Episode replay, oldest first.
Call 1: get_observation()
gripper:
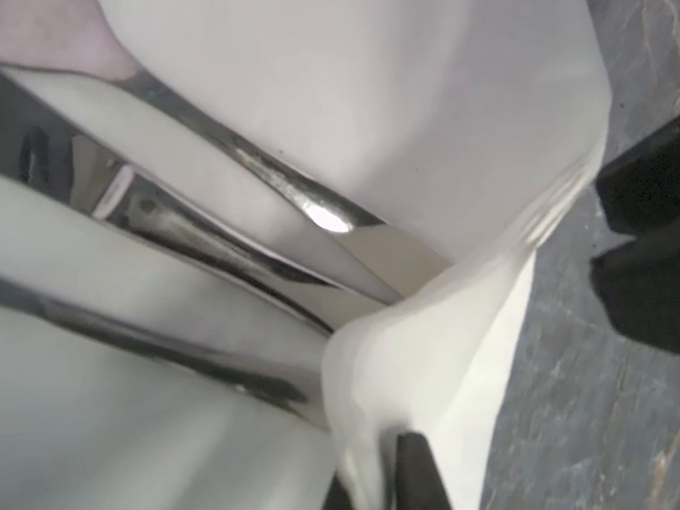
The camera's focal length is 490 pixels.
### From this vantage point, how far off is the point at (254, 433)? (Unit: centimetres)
Roughly 11.4 centimeters

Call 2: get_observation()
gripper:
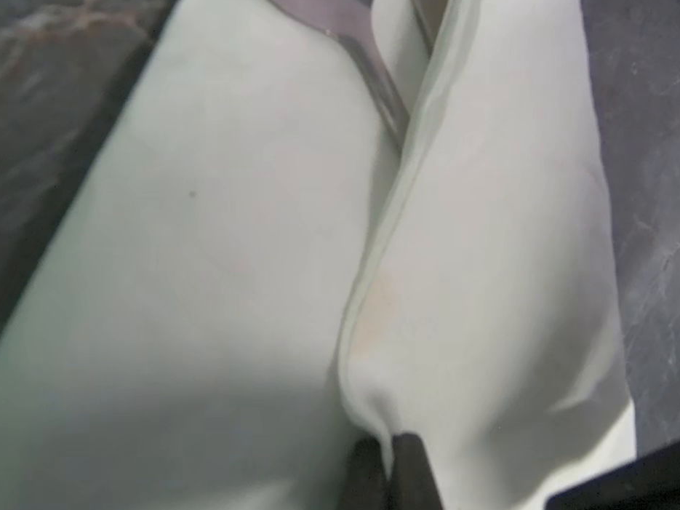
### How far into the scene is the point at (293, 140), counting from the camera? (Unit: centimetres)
Roughly 7.9 centimeters

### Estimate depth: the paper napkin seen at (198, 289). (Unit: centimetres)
Roughly 7.6 centimeters

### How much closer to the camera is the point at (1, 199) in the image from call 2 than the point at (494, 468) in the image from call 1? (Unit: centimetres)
8.3 centimeters

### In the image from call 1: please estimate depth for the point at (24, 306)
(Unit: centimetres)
Roughly 9.3 centimeters

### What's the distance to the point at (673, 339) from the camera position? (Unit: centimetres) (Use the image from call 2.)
Roughly 18.5 centimeters

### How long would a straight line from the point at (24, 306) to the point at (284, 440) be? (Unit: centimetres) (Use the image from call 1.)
Roughly 5.8 centimeters

